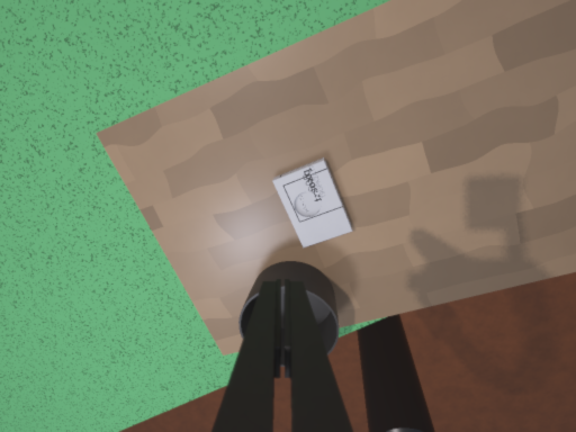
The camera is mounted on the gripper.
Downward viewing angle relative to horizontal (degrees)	67
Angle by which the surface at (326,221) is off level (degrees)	0
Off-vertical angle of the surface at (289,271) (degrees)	4
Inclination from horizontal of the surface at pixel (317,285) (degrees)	87
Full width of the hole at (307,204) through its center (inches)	1.1
